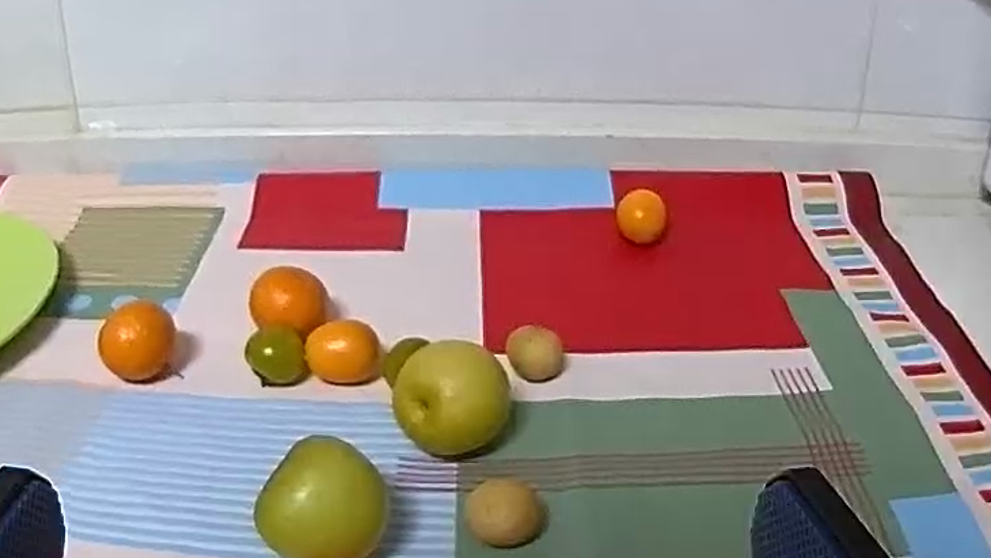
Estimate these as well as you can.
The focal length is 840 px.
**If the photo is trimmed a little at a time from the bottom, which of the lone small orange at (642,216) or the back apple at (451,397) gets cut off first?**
The back apple.

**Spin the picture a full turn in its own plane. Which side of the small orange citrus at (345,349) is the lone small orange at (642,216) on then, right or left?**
Right.

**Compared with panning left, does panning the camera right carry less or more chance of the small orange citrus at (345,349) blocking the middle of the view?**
Less.

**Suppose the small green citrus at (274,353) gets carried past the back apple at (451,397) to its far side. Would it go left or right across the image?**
Right.

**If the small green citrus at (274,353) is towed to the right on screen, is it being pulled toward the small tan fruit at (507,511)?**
Yes.

